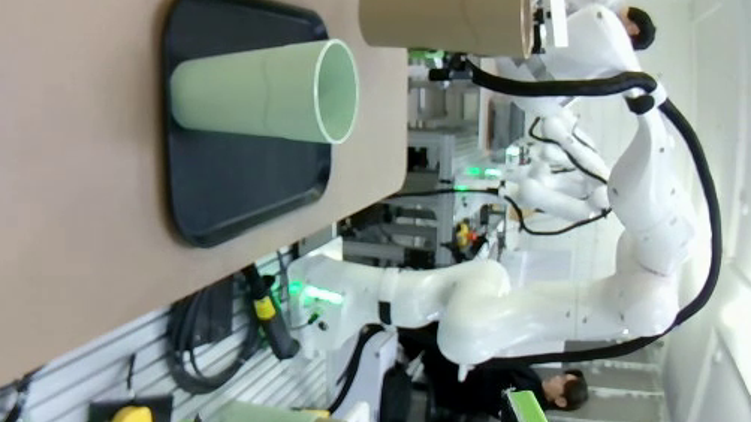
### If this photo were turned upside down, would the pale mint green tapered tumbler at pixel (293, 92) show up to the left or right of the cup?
right

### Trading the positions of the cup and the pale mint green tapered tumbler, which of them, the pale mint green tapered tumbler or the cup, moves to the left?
the cup

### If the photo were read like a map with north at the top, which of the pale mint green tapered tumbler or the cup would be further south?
the pale mint green tapered tumbler

